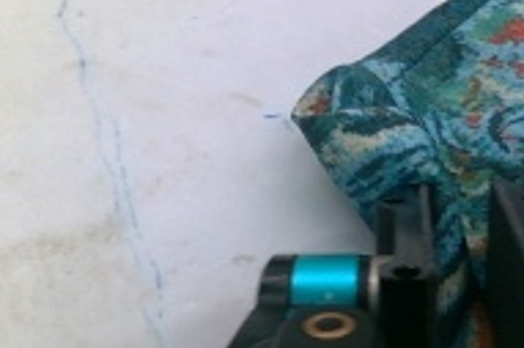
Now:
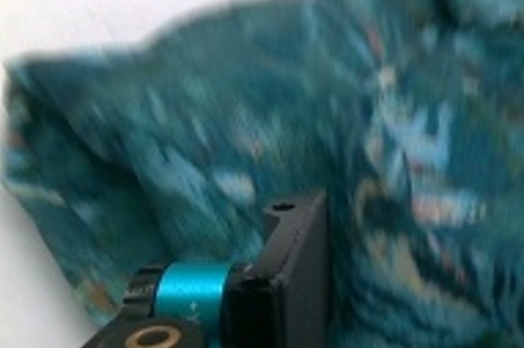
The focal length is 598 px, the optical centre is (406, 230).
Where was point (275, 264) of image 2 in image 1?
on the gripper
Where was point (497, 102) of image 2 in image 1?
moved
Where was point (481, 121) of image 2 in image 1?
moved
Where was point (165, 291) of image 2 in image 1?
on the gripper
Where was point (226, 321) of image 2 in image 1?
on the gripper
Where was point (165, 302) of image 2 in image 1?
on the gripper
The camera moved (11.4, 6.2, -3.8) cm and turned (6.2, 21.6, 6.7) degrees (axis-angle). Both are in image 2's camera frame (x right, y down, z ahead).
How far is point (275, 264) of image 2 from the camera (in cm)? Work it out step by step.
In image 1: it moves with the camera, so can't triangulate
Estimated depth ≈ 8.0 cm
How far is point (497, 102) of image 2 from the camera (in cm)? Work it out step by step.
In image 1: it moved, so can't triangulate
Estimated depth ≈ 18.1 cm
